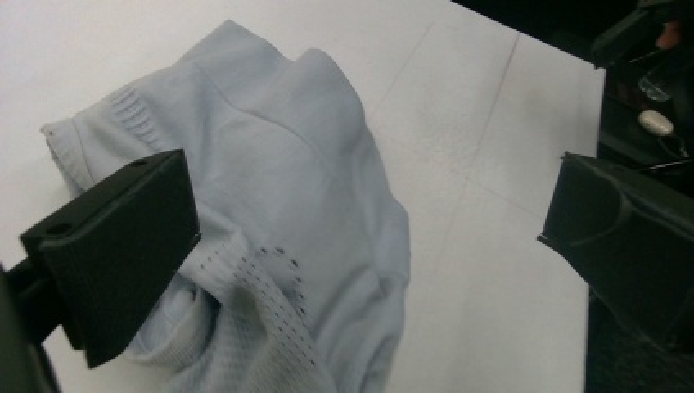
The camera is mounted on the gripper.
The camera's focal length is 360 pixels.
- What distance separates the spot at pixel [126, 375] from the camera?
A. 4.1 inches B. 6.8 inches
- B
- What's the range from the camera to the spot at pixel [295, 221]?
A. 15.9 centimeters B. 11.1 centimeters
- A
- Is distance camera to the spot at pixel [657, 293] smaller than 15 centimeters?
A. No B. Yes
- B
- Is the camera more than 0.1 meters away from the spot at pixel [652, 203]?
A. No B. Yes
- A
